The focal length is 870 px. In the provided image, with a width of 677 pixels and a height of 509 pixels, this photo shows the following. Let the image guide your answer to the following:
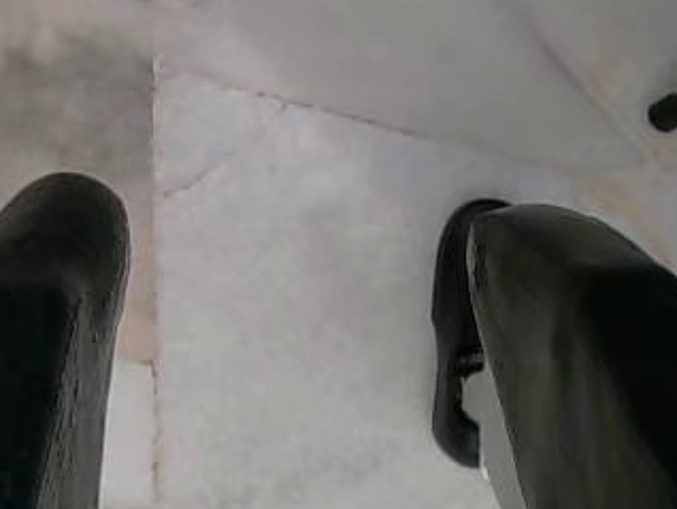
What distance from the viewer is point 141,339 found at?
64.7 cm

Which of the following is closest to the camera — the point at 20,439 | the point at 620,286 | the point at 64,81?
the point at 20,439

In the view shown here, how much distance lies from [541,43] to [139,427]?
1.376ft

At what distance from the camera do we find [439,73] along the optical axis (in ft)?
2.14

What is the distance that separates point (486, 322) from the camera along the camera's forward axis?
104 mm

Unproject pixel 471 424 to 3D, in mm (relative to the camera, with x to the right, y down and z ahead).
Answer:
(92, 121, 639)

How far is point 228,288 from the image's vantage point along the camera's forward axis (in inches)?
25.55

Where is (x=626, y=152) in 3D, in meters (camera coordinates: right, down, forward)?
(0.212, -0.077, 0.661)

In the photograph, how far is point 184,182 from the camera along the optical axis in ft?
2.12

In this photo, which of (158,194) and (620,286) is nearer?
(620,286)

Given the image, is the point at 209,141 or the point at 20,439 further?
the point at 209,141

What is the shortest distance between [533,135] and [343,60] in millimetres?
152

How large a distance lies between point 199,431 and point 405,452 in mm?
154

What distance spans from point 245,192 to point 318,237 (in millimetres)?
64

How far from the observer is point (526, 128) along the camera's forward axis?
65.7 centimetres

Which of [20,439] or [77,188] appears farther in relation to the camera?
[77,188]

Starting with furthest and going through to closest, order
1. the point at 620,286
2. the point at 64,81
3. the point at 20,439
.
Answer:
the point at 64,81 → the point at 620,286 → the point at 20,439

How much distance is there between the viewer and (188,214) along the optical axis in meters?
0.65

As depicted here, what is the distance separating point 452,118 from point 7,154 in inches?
13.50

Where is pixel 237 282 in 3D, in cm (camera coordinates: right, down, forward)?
(-7.8, 2.1, 64.9)

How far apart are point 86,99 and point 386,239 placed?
9.99 inches

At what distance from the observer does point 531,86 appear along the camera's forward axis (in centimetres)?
65.6

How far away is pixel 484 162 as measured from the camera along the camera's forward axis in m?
0.66
